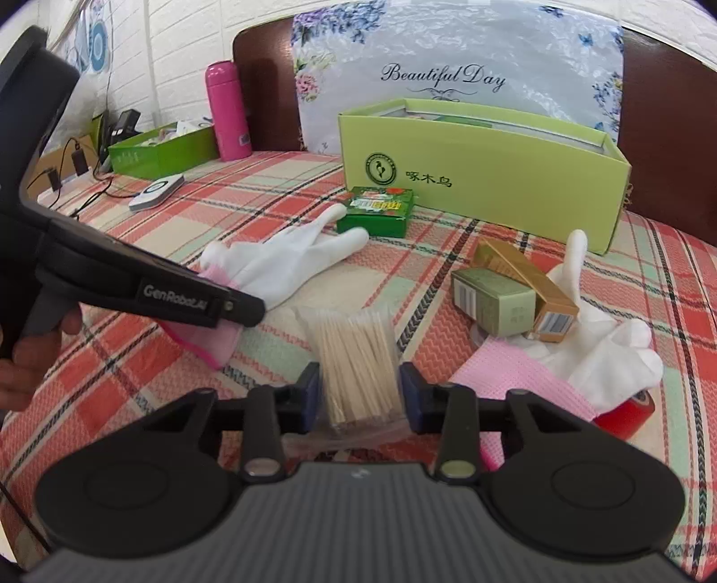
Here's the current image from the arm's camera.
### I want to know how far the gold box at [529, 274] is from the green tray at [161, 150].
about 22.8 inches

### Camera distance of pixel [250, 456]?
about 2.4 inches

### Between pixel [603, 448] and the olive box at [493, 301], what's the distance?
about 4.1 inches

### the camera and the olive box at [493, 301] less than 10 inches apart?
yes

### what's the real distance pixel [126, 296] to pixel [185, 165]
about 21.8 inches

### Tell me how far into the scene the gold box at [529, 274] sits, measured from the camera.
about 6.9 inches

